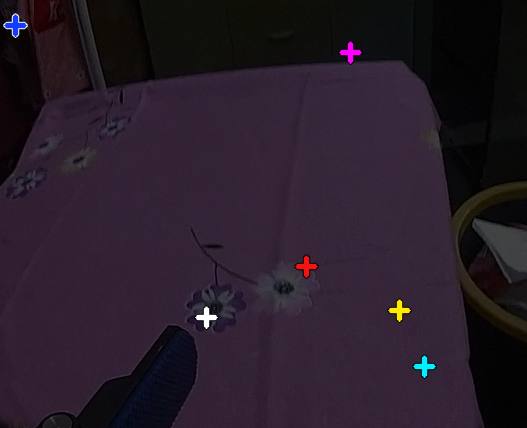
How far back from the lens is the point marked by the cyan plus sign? 26.1 centimetres
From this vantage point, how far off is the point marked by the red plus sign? 35.1 centimetres
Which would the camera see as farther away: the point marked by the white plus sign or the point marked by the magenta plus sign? the point marked by the magenta plus sign
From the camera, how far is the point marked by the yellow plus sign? 30.1 centimetres
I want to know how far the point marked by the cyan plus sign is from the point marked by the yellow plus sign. 5.0 centimetres
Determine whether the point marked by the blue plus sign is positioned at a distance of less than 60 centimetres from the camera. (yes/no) no
